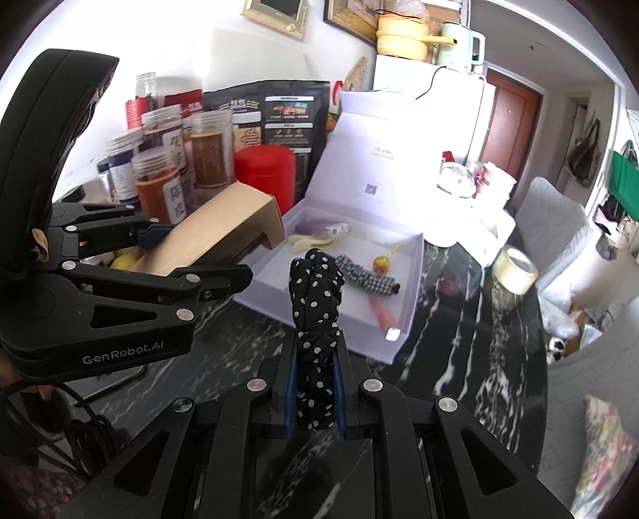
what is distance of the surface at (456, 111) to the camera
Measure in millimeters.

about 700 mm

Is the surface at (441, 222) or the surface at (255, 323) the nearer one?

the surface at (255, 323)

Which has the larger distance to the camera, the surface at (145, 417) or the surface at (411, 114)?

the surface at (411, 114)

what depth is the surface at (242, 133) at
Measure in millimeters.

about 385 mm

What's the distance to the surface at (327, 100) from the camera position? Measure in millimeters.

about 367 mm

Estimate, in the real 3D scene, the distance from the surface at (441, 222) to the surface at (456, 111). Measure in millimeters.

about 694 mm

